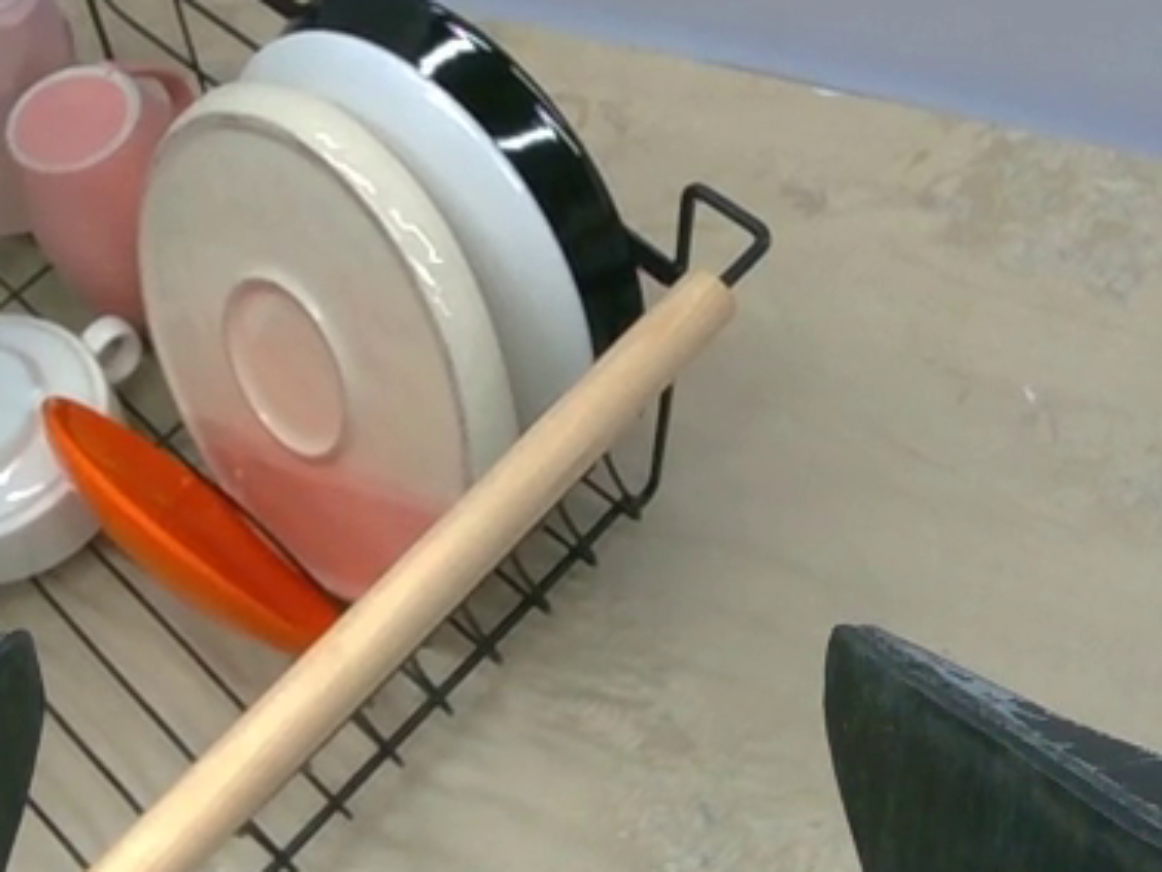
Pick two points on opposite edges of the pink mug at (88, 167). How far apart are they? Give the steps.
Real span ≈ 9.6 cm
Opposite edges: (63, 278), (112, 64)
Apparent span = sqrt((112 - 63)^2 + (278 - 64)^2) = 220 px
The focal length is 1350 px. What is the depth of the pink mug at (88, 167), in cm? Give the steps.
Distance = focal length * real span / apparent span = 1350 * 9.6 / 220 = 58.9 cm
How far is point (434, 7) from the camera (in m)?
0.456
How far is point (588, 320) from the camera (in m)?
0.447
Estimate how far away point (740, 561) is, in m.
0.542
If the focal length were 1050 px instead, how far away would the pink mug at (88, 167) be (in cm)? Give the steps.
Distance = focal length * real span / apparent span = 1050 * 9.6 / 220 = 45.8 cm
